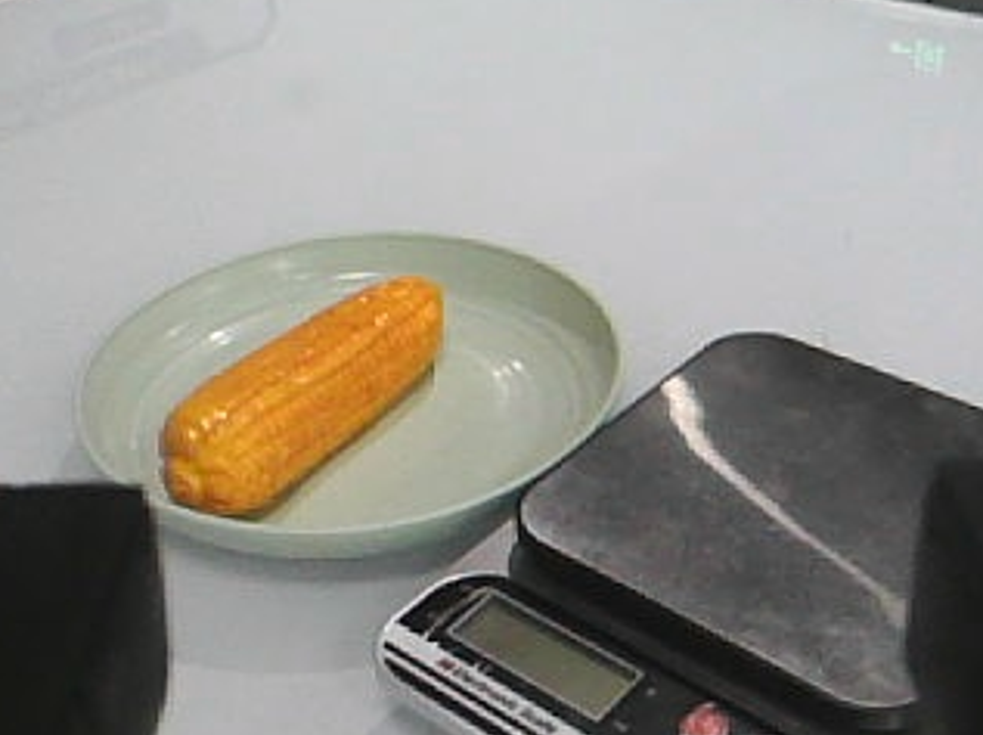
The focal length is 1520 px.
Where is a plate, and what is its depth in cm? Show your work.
Location: (522, 386)
Edges: (84, 448), (616, 342)
Apparent size = sqrt((616 - 84)^2 + (448 - 342)^2) = 542 px
True size: about 19.4 cm
Depth = focal length * true size / apparent size = 1520 * 19.4 / 542 = 54.4 cm
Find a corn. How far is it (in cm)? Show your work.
Location: (274, 417)
Edges: (269, 342), (345, 444)
Apparent size = sqrt((345 - 269)^2 + (444 - 342)^2) = 127 px
True size: about 4.4 cm
Depth = focal length * true size / apparent size = 1520 * 4.4 / 127 = 52.7 cm
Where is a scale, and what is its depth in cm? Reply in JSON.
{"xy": [674, 649], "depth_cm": 42.3}
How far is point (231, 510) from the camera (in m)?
0.50
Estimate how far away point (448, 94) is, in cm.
86.4
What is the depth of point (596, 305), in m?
0.58
